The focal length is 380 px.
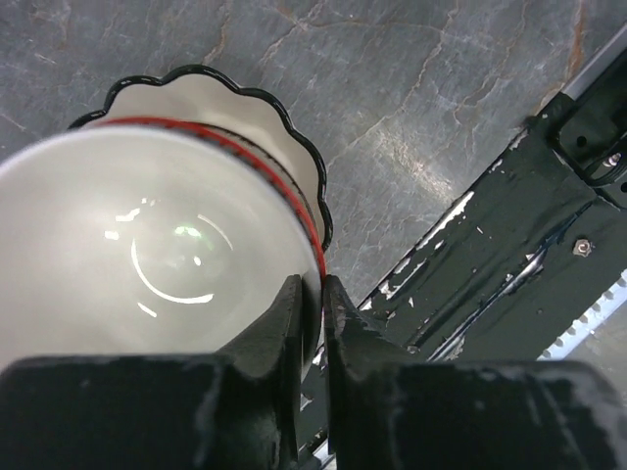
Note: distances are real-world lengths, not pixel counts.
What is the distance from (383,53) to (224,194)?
0.462ft

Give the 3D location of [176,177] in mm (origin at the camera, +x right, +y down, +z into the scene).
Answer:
(-49, -19, 131)

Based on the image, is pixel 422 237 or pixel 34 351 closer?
pixel 34 351

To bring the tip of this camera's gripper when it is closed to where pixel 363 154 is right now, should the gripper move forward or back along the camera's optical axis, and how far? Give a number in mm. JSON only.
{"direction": "forward", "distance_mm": 80}

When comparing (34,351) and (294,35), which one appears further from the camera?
(294,35)

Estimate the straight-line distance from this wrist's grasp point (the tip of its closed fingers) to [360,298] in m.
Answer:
0.103

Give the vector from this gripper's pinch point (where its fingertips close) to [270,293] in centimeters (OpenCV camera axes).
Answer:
(-1.7, 0.4, 0.2)

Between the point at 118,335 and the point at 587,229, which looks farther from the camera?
the point at 587,229

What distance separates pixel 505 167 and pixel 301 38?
14.3 cm

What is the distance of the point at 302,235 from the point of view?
0.432 feet

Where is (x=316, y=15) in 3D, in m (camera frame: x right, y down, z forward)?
(-0.002, -0.124, 0.214)

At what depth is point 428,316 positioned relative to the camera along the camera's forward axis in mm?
248

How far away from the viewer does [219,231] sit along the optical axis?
148mm

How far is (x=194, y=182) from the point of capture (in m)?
0.133

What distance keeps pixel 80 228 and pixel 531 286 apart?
248 mm

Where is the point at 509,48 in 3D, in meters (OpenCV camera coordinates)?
(0.110, -0.107, 0.218)

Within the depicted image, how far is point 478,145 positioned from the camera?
229mm

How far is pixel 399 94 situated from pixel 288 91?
6.5 centimetres

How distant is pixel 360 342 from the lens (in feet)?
0.274

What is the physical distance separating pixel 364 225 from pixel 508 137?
0.332 ft

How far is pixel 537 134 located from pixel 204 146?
0.201m

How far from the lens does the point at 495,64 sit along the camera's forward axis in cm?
22.0

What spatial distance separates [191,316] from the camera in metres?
0.158

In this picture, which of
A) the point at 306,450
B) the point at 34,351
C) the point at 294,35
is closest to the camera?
the point at 34,351

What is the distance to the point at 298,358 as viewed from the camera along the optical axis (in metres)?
0.099

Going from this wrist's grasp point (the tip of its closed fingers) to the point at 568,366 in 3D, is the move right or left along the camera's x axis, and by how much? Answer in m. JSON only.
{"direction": "right", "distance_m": 0.024}

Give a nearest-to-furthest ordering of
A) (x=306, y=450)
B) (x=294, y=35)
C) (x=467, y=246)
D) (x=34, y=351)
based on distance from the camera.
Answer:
1. (x=34, y=351)
2. (x=294, y=35)
3. (x=467, y=246)
4. (x=306, y=450)
